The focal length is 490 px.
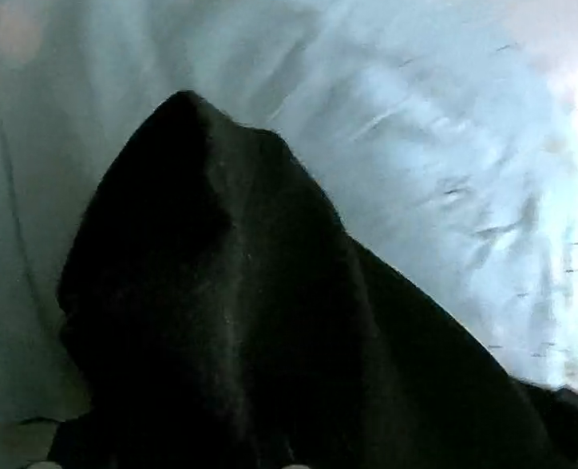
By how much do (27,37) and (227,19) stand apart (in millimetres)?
143

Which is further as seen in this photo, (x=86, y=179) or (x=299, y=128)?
(x=299, y=128)

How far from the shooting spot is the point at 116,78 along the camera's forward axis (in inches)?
8.36

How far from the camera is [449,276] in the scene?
1.064ft

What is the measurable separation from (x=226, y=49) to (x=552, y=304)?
13.61 inches

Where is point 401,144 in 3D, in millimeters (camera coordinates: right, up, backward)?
(83, 64, -350)

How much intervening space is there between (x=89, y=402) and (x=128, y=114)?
0.13 meters

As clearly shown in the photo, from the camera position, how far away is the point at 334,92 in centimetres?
32.7

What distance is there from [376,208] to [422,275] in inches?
2.04

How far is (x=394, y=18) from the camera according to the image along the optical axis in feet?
1.49

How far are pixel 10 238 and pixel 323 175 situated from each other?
0.18 metres

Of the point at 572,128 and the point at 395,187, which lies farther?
the point at 572,128

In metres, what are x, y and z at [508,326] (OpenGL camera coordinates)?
(0.168, -0.065, -0.342)

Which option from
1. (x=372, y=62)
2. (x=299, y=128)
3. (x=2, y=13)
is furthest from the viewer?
(x=372, y=62)

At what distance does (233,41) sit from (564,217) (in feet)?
1.40

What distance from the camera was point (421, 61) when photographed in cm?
44.9

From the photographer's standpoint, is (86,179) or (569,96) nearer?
(86,179)

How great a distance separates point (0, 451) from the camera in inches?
4.70

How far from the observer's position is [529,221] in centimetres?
42.8

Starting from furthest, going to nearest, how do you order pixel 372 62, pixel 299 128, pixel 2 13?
pixel 372 62 → pixel 299 128 → pixel 2 13

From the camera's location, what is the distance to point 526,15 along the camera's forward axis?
1.657 ft

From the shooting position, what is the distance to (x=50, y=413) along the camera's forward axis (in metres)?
0.14

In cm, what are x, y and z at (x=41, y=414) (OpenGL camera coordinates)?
(-7.7, -5.8, -13.5)
